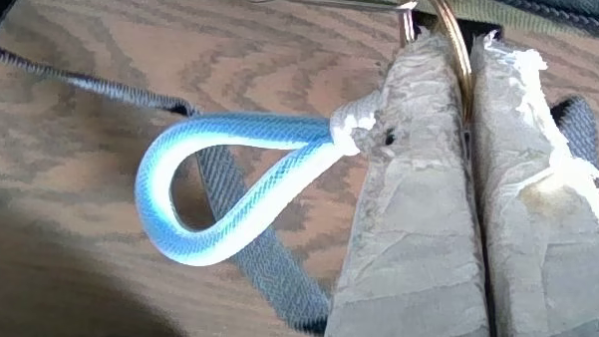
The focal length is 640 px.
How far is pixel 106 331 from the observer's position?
0.413 metres

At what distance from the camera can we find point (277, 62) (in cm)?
31.6

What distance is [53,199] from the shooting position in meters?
0.394

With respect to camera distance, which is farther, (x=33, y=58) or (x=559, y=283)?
(x=33, y=58)

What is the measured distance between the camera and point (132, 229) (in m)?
0.381

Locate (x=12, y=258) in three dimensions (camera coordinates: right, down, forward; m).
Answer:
(-0.166, 0.051, 0.420)

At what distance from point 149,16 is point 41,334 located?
0.704ft

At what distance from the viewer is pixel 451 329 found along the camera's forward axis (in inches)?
3.01

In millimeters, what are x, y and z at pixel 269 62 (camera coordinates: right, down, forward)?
(-14, -52, 318)

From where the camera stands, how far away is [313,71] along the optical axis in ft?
1.021

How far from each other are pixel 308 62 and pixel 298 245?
97 millimetres

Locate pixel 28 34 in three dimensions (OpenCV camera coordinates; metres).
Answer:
(-0.142, -0.072, 0.363)

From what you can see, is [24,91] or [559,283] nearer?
[559,283]

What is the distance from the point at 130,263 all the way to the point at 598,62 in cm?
27.4

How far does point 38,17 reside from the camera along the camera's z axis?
358 mm

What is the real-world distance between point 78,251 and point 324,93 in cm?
18.1

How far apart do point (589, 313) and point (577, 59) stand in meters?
0.218

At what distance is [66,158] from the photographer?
1.249 ft

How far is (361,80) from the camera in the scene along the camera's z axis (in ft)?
0.998

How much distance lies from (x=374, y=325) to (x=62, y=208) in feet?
1.132
